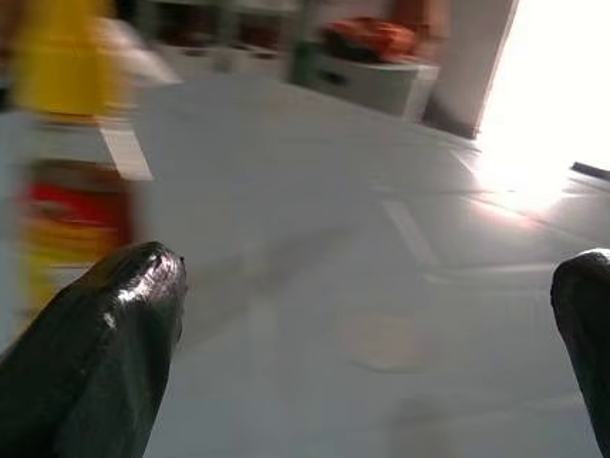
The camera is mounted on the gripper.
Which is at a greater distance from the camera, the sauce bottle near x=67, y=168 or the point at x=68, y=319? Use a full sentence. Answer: Comparing the point at x=68, y=319 and the sauce bottle near x=67, y=168, the more distant object is the sauce bottle near x=67, y=168.
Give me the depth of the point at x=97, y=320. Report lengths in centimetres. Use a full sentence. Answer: In camera coordinates, the point at x=97, y=320 has a depth of 7.1 centimetres.
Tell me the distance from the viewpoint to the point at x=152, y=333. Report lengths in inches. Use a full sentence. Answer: The z-distance from the camera to the point at x=152, y=333 is 3.3 inches.
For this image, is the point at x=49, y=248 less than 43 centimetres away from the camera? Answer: yes
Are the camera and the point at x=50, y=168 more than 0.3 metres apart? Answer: no
